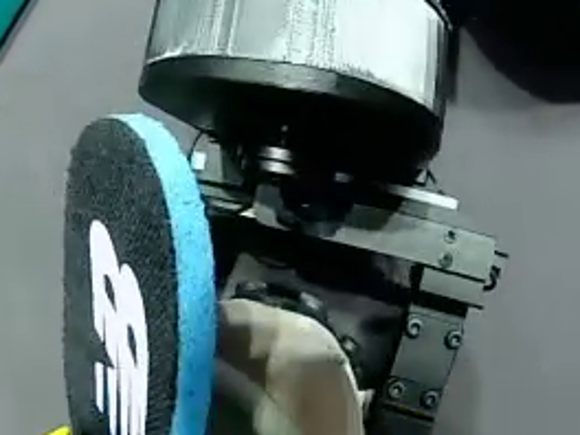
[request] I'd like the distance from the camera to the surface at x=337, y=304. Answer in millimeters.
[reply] 204 mm.
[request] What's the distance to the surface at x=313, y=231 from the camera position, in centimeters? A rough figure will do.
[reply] 13 cm.
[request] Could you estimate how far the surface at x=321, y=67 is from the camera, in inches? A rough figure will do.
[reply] 3 in.
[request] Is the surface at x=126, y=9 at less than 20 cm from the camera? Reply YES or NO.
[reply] NO.
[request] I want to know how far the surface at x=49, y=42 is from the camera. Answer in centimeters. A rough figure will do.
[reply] 28 cm.
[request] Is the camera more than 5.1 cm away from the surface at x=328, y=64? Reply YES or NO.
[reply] YES.
